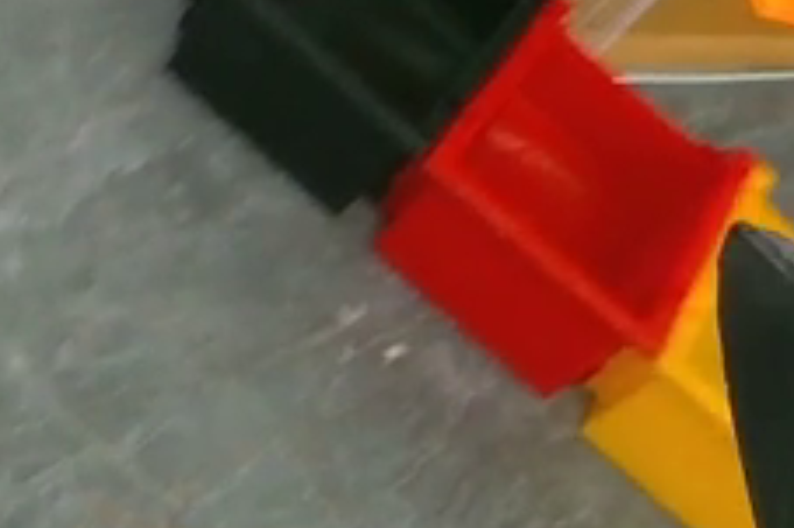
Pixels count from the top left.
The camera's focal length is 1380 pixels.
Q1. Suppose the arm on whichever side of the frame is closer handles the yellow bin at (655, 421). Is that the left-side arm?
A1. no

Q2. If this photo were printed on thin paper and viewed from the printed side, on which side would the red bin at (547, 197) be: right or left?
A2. right

